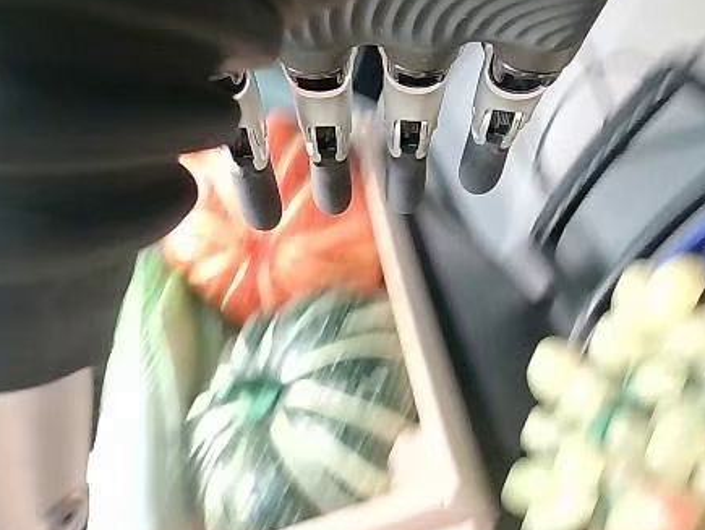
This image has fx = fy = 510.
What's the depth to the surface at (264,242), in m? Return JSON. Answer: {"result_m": 0.484}
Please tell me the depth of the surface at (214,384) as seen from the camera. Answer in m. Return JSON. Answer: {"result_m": 0.402}
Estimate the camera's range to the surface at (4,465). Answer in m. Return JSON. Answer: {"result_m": 0.059}
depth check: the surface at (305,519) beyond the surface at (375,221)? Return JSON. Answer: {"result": false}
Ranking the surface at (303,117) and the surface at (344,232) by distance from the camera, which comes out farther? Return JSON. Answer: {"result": "surface at (344,232)"}
